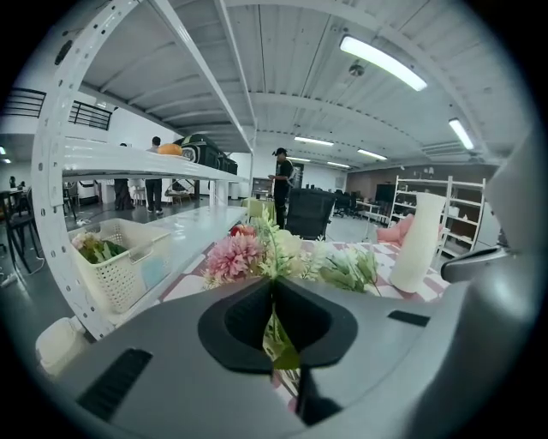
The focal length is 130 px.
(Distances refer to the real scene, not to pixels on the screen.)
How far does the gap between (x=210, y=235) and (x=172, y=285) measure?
581mm

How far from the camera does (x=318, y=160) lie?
17.023 ft

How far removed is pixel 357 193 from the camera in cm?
528.5

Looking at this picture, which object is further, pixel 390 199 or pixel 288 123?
pixel 390 199

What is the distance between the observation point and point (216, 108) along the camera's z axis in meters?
0.631

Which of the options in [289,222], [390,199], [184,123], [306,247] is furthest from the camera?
[390,199]

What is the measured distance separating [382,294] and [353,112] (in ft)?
11.406

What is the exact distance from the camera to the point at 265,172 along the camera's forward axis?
5.126m

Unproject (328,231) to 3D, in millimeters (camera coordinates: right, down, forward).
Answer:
(1436, 415, 3117)

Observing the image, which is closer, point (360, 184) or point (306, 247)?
point (306, 247)

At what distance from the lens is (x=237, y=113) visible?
1.317m

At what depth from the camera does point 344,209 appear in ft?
17.886

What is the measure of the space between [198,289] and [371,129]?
4.393m

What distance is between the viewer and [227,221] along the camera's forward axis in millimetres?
1109

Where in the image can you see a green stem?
(276, 329)

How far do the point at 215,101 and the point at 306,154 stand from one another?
531.2 cm

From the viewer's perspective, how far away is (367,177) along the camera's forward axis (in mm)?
4840

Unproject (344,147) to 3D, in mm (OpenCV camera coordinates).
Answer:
(2810, -2622, 4275)
